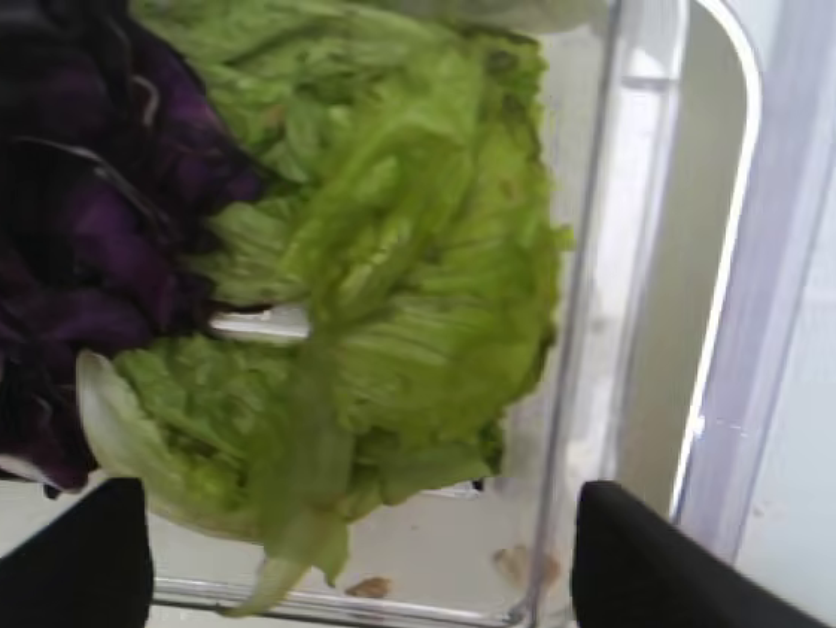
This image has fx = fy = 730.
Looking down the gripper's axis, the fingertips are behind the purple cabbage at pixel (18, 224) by 62 mm.
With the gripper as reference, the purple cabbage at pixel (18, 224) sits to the left.
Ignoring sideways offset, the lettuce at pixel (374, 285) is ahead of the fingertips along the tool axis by 60 mm.
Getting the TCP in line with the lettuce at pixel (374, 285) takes 3 mm right and 24 mm up.
